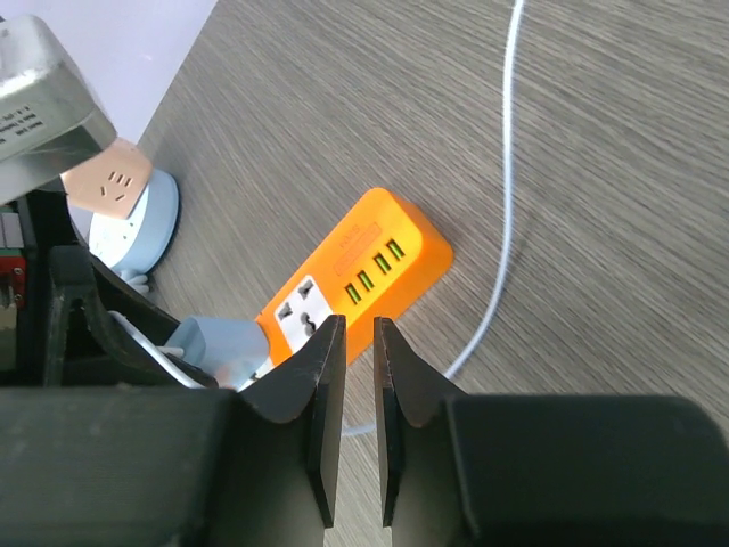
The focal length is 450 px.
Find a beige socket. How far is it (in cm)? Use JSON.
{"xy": [107, 185], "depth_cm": 34.5}
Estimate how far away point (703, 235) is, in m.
0.17
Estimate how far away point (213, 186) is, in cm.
36.2
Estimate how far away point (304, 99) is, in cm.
31.5
